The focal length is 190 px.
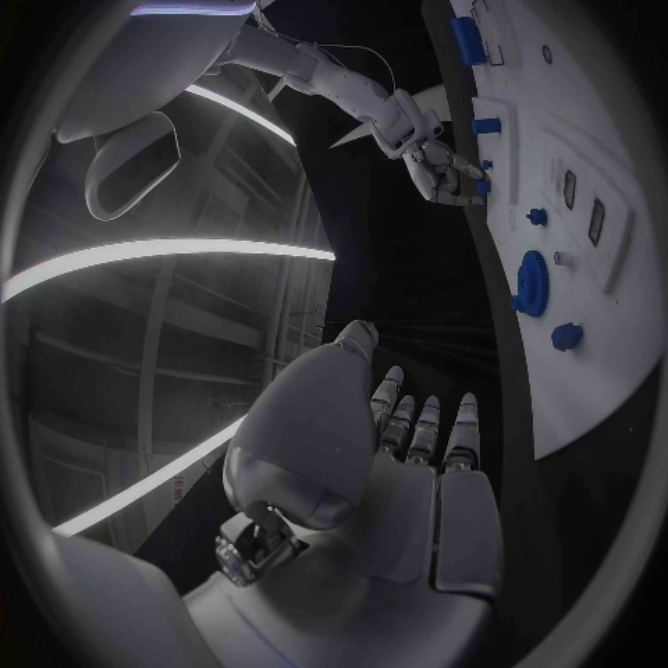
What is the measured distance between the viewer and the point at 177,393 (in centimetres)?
161.9

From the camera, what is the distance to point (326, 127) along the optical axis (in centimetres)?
107.4

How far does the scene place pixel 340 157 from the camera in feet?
3.885

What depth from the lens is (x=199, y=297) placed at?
5.677 ft

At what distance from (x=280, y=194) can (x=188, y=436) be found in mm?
2844

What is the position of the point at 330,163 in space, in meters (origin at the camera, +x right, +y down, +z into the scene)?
(-0.053, -1.054, 1.244)

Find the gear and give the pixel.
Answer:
(532, 279)

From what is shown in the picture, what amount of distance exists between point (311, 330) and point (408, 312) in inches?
73.20

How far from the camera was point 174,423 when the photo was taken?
156.4cm

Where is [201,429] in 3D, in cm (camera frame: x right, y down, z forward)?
(-160.2, 88.7, 180.8)

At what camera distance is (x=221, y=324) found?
1.795 meters

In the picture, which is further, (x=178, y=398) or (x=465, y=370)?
(x=178, y=398)

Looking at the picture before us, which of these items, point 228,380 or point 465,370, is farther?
point 228,380

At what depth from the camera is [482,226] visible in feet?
1.084

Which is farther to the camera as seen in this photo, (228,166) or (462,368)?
(228,166)

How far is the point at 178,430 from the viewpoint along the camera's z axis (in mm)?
1596

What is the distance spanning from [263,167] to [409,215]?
7.226 feet

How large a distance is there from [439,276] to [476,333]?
1.276 ft
